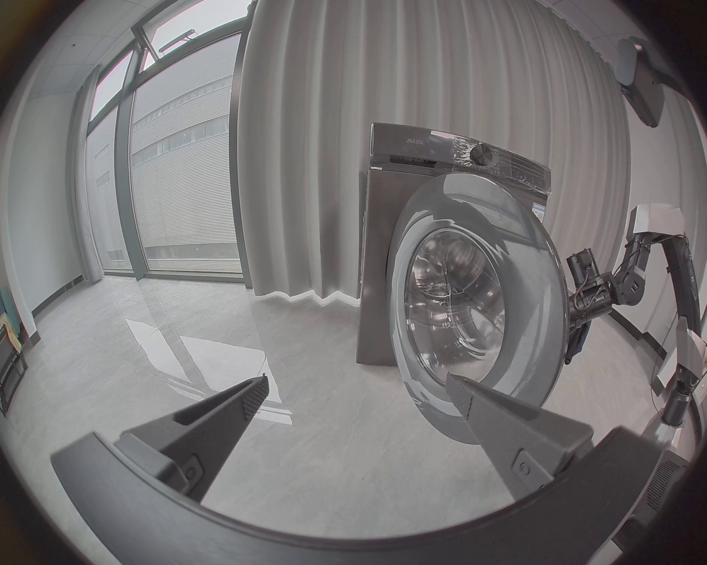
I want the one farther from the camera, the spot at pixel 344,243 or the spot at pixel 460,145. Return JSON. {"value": "spot at pixel 344,243"}
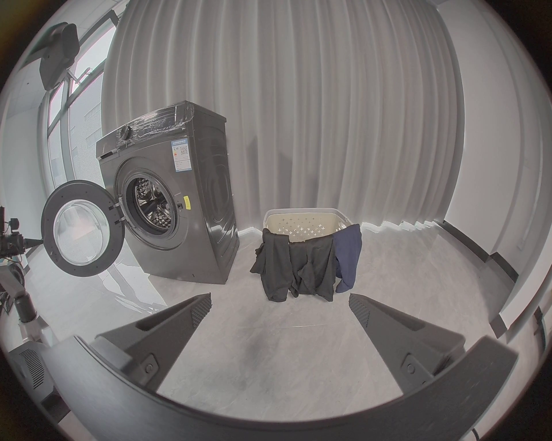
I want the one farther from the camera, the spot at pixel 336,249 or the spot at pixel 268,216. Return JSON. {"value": "spot at pixel 268,216"}
